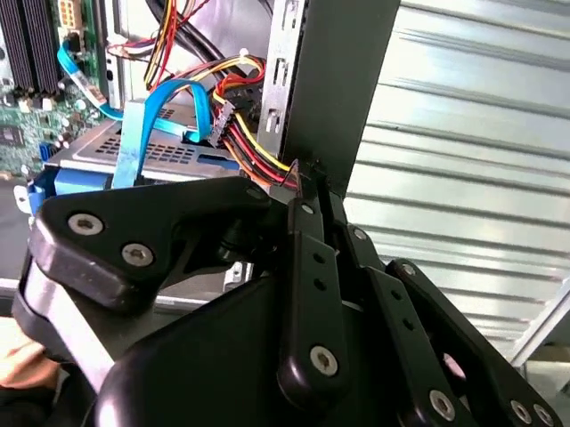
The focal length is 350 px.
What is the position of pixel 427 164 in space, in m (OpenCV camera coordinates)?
(0.151, -0.050, 0.369)

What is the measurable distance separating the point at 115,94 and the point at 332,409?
0.326m

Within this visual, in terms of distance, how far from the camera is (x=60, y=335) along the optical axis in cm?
7.6

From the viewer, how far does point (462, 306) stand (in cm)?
47.8

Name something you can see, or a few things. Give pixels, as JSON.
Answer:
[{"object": "flat blue ribbon cable", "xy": [153, 115]}]

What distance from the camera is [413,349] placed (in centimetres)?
7.7

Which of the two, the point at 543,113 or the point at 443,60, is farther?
the point at 543,113

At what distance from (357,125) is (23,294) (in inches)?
5.45

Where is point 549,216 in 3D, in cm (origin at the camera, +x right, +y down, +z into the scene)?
(31.0, 0.5, 40.6)

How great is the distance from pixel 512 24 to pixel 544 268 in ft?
1.015

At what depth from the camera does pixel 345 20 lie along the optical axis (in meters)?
0.141

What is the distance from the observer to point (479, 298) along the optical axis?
1.547 ft

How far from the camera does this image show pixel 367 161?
14.38 inches

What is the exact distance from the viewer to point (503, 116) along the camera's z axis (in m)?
0.342

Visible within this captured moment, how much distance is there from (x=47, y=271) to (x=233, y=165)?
6.71 inches

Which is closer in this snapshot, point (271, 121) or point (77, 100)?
point (271, 121)

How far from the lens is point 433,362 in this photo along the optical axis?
76 millimetres

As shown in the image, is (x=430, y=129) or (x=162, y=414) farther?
(x=430, y=129)
